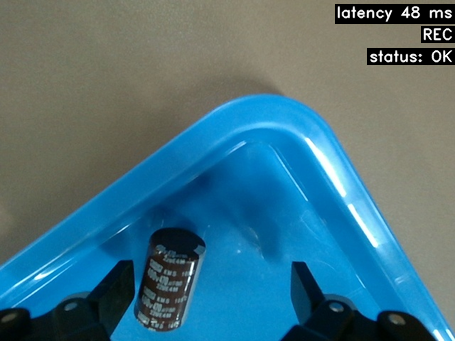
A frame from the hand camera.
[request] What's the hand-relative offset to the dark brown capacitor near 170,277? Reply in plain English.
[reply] 1.8 cm to the left, 1.5 cm up and 3.1 cm back in the gripper frame.
